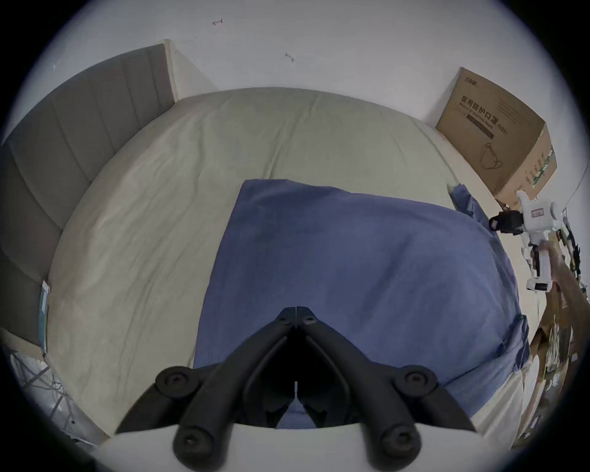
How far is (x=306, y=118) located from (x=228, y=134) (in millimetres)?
213

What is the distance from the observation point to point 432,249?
214 millimetres

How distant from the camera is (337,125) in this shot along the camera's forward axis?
393 mm

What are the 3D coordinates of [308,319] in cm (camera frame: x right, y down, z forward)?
(0.7, 4.6, 9.1)

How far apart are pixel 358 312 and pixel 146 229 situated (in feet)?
0.959

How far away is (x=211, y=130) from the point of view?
34.1 cm

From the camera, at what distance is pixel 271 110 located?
419 mm

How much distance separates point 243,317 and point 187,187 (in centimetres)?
21.3

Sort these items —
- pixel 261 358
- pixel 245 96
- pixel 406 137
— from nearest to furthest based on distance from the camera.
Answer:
pixel 261 358
pixel 406 137
pixel 245 96

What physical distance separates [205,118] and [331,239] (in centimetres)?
49.1

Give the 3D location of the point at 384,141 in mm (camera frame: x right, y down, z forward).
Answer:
(237, -254, 383)

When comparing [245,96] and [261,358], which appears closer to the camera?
[261,358]

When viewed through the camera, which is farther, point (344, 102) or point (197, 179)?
point (344, 102)

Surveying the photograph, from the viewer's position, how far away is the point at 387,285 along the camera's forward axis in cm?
18.1

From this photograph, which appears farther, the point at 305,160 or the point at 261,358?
the point at 305,160

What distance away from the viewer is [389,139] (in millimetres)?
396

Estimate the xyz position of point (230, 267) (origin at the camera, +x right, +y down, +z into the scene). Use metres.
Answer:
(-0.070, 0.033, 0.178)

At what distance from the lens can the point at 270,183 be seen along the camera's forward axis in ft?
0.815

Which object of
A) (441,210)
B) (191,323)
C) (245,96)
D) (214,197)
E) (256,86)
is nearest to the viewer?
(191,323)

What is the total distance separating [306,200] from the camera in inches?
9.33

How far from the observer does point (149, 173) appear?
0.252 meters

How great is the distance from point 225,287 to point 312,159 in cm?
24.9

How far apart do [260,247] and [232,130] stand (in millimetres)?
312
